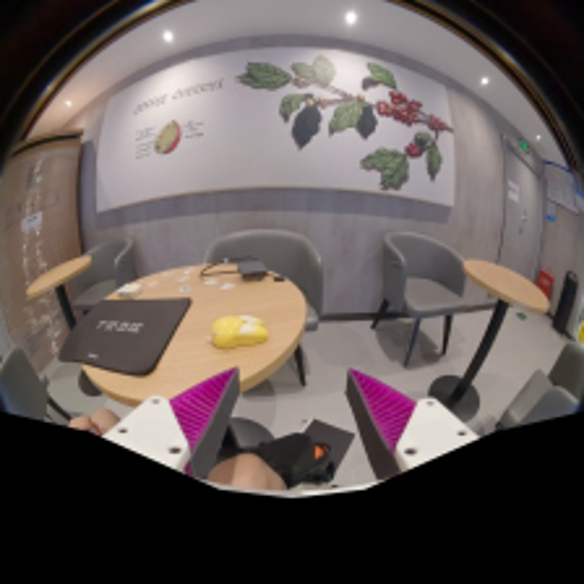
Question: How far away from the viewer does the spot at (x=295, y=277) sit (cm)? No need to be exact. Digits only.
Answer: 135

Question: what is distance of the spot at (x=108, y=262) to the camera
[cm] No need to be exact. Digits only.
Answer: 149

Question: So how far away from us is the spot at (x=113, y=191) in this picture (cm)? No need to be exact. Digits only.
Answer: 126

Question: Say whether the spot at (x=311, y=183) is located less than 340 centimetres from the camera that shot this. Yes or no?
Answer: Yes.

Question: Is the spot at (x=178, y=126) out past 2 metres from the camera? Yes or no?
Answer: No.

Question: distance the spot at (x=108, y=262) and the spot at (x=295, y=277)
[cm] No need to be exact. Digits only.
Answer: 165

